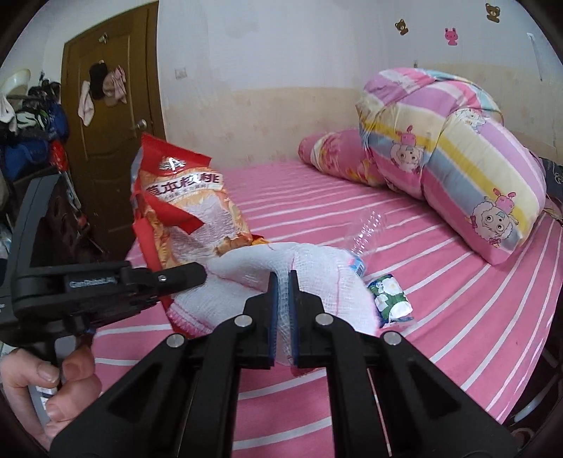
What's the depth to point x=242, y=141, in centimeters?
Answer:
151.6
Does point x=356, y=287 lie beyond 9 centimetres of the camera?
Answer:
yes
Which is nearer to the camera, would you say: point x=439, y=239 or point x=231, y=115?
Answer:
point x=439, y=239
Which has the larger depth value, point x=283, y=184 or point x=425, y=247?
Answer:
point x=283, y=184
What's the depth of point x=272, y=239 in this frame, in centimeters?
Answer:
50.6
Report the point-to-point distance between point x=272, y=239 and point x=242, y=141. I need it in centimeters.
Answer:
123.9
